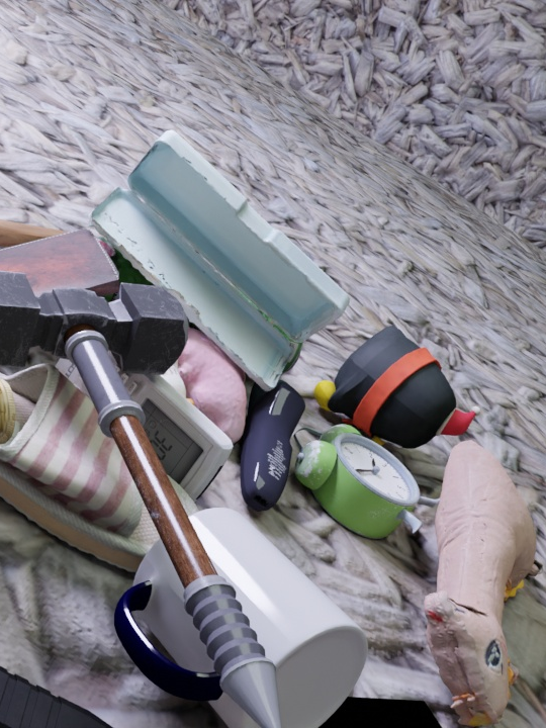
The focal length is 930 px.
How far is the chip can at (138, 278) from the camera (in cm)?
79.4
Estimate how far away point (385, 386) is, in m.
0.797
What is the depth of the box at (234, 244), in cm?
72.2
